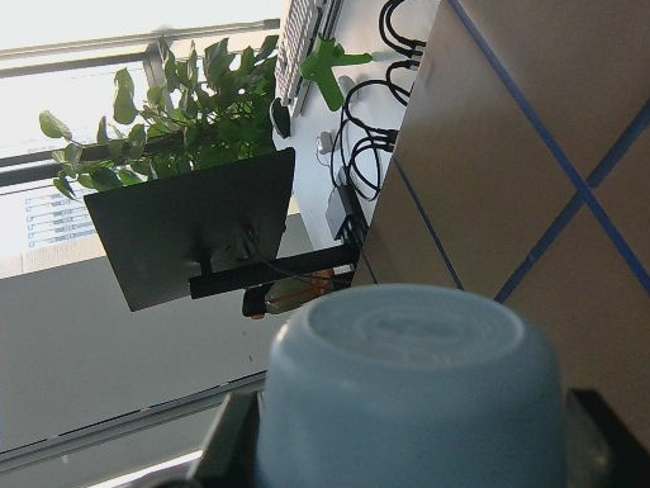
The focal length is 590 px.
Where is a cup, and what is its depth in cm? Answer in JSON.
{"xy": [417, 394], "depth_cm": 12.1}
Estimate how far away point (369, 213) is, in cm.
106.8
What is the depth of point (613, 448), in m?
0.119
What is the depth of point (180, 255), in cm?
105.6
